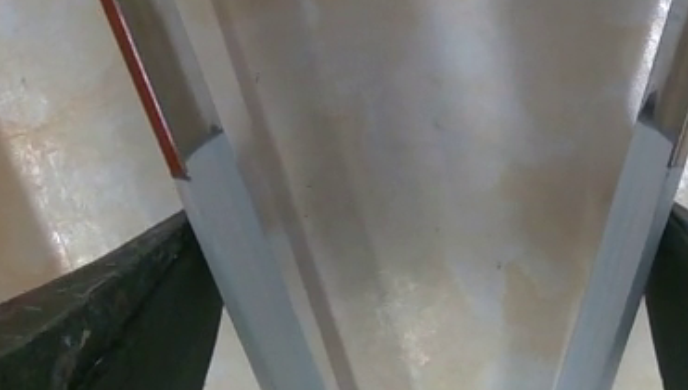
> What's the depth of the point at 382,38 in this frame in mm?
141 millimetres
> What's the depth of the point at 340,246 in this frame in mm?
158 millimetres
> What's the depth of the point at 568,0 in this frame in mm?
134 millimetres
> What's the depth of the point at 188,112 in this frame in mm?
151 millimetres
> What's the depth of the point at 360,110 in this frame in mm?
147 millimetres
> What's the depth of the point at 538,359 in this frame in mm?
163 millimetres
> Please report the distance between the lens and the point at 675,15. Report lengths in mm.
133 millimetres
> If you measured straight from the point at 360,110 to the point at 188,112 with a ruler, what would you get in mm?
31 millimetres
